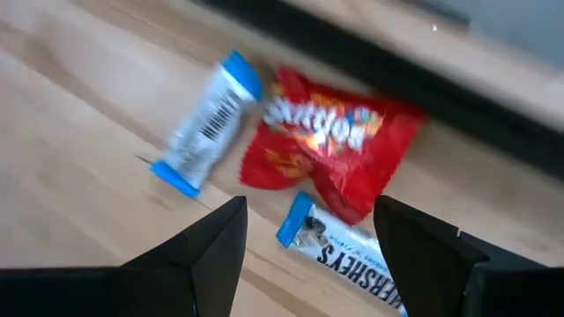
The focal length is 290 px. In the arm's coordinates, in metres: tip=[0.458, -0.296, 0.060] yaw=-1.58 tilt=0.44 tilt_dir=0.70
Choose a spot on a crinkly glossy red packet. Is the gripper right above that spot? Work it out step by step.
Crinkly glossy red packet: at (333, 136)
Where the gripper would land: (331, 191)
Gap right in the picture ≈ 0.002 m
Gap up in the picture ≈ 0.028 m
Picture right, in the arm's axes = (cos(yaw), sin(yaw)) = (cos(-1.58), sin(-1.58)) = (-0.009, -1.000)
Picture up, in the arm's axes = (-sin(yaw), cos(yaw)) = (1.000, -0.009)
Move = gap right × picture right + gap up × picture up = 0.002 × (-0.009, -1.000) + 0.028 × (1.000, -0.009) = (0.028, -0.002) m
New position = tip + move = (0.458, -0.296) + (0.028, -0.002) = (0.486, -0.298) m
Distance to move = √(0.028² + (-0.002)²) = 0.028 m
Lined up (within 0.02 m)? 0.028 ≥ 0.02, so no
